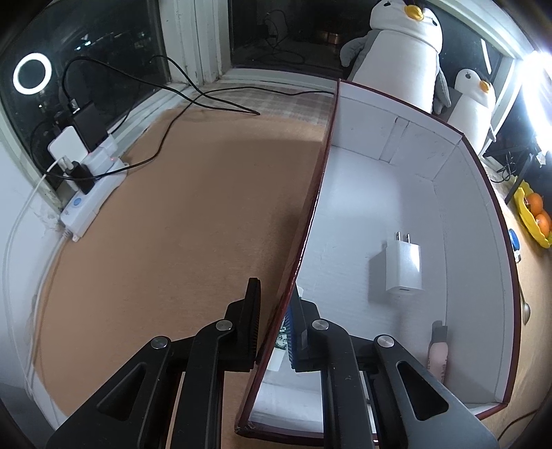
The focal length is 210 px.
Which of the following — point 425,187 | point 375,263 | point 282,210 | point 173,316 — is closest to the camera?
point 173,316

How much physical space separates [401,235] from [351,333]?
0.13 metres

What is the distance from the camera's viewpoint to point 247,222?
212 millimetres

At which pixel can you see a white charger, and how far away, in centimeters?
(404, 268), 16.7 centimeters

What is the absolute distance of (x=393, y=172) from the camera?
26.2 centimetres

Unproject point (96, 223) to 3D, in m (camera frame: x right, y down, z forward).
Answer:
(-0.230, -0.008, 0.207)

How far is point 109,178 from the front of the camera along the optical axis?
219 mm

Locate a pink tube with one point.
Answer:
(437,356)

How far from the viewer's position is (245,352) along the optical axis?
0.07m

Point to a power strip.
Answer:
(93,197)

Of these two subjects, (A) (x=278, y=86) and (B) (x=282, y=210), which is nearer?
(B) (x=282, y=210)

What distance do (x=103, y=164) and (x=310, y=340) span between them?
0.30 metres

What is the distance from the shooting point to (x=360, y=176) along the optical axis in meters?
0.25

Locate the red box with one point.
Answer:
(311,221)

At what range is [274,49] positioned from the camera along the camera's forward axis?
474 millimetres

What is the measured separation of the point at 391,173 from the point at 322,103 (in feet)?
0.70

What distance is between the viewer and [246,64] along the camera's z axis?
41.1cm

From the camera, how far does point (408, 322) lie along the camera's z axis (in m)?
0.16

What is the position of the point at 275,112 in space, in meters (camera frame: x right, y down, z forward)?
(0.006, -0.206, 0.333)

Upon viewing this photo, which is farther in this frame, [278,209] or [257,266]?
[278,209]

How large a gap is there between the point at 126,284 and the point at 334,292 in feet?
0.67
